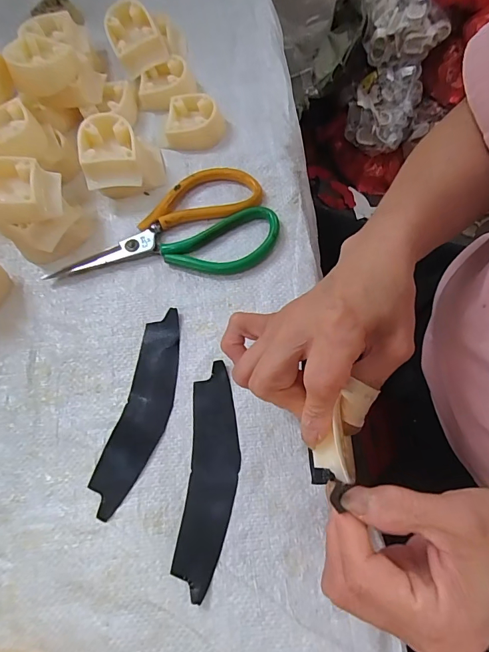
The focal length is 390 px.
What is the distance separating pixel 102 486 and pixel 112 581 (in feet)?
0.20

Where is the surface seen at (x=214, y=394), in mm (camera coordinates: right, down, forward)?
(-21, 53, 292)

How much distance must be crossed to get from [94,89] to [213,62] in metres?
0.12

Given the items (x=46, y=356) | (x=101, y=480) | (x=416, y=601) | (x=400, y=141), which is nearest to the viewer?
(x=416, y=601)

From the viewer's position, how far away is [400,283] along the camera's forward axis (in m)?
0.21

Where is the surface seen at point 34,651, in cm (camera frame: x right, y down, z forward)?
(-13.1, 20.6, 24.6)

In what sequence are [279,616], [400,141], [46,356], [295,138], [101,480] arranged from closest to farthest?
[279,616]
[101,480]
[46,356]
[295,138]
[400,141]

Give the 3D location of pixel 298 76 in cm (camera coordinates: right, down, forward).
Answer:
(14.0, -60.9, 98.0)

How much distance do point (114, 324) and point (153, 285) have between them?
0.04 meters

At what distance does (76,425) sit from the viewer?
29.8 centimetres

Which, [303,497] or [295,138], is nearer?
[303,497]

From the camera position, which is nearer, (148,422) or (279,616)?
(279,616)

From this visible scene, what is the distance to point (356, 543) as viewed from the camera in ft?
0.53

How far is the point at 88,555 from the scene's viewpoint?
25.9 centimetres

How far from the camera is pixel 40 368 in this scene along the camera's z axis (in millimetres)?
319

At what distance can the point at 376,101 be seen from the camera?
1038 millimetres

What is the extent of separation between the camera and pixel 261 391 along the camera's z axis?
20.3 cm

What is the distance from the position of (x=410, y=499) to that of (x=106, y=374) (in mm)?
237

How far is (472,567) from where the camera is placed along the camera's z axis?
0.472 ft

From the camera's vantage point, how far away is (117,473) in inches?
11.01

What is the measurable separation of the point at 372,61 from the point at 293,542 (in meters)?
1.20

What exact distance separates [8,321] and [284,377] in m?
0.25
